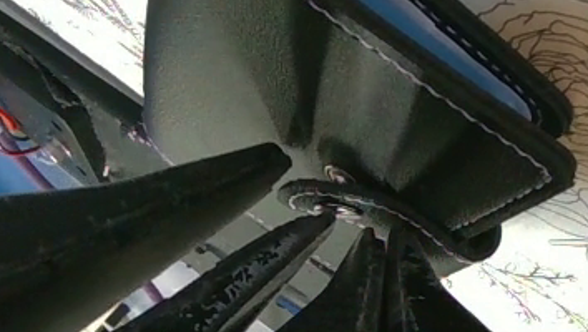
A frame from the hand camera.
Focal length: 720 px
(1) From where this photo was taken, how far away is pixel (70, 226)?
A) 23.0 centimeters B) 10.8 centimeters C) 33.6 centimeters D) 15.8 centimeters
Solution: B) 10.8 centimeters
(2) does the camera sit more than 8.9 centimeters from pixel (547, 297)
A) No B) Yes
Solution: B) Yes
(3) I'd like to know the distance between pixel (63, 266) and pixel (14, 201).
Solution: 1.2 centimeters.
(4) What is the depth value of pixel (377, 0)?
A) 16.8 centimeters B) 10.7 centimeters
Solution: B) 10.7 centimeters
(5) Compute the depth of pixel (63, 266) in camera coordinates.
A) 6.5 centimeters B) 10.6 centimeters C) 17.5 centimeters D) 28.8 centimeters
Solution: B) 10.6 centimeters
